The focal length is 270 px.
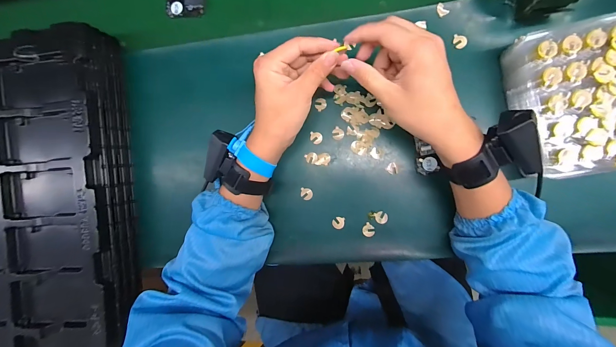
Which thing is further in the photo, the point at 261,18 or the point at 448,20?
the point at 261,18

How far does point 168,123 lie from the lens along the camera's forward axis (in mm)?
442

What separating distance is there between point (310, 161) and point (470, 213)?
0.718 feet

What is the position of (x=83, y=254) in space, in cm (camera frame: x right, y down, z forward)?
(-32.5, 11.7, 39.6)

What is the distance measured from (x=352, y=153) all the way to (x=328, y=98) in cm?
8.9

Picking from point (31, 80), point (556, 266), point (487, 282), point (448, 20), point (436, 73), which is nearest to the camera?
point (436, 73)

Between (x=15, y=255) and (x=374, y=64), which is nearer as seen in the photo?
(x=374, y=64)

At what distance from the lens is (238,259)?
37.9 cm

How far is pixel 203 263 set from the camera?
1.172 feet

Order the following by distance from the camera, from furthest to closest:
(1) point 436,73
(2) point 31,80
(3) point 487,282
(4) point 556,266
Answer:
(2) point 31,80
(3) point 487,282
(4) point 556,266
(1) point 436,73

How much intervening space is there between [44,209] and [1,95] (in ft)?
0.611

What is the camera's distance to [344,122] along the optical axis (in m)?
0.406

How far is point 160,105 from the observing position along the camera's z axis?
440 mm

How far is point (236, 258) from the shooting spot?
376 mm

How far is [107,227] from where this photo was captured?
0.403m

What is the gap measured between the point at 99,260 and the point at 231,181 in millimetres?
242

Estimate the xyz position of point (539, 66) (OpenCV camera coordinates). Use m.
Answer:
(0.274, -0.126, 0.324)

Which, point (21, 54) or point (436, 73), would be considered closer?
point (436, 73)

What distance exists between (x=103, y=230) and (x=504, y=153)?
1.722ft

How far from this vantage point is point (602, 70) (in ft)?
1.007

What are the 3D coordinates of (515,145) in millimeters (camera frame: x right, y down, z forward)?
(207, -28, 273)

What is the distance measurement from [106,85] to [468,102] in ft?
1.777

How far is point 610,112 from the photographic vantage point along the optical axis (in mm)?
308
